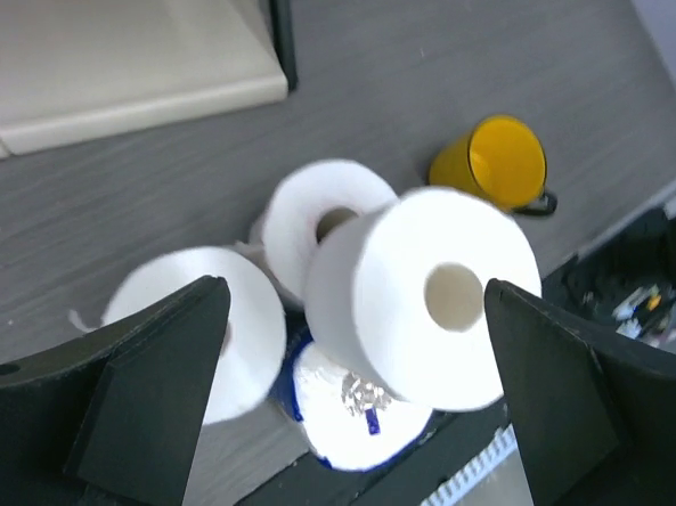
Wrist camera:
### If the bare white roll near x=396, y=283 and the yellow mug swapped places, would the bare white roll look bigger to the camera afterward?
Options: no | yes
no

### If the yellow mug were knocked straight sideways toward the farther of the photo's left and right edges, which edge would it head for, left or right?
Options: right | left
left

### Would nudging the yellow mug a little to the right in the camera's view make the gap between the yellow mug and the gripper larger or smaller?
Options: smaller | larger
larger

